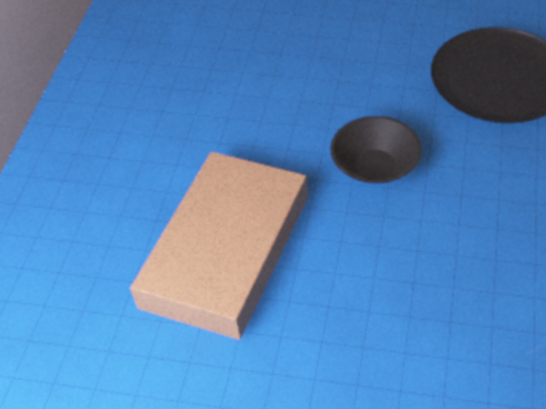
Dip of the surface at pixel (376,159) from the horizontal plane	0 deg
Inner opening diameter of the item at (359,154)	8cm
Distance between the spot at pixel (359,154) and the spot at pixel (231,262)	19cm
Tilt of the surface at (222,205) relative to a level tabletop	0 deg
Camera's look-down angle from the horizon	51 deg
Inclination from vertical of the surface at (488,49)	88 deg
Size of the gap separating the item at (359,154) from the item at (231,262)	3cm
